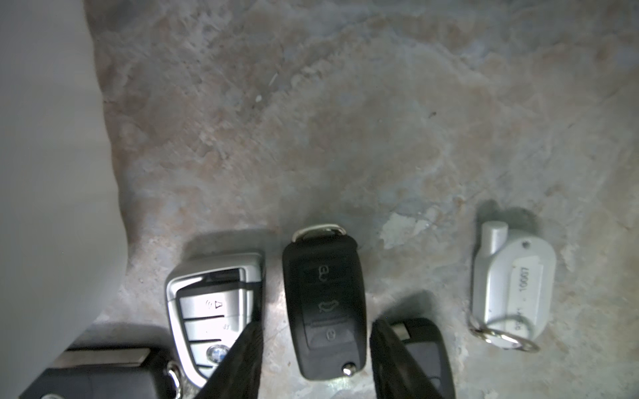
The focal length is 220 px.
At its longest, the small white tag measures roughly 5.3 cm.
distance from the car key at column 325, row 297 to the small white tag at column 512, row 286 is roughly 8.0 cm
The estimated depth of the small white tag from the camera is 9.5 cm.
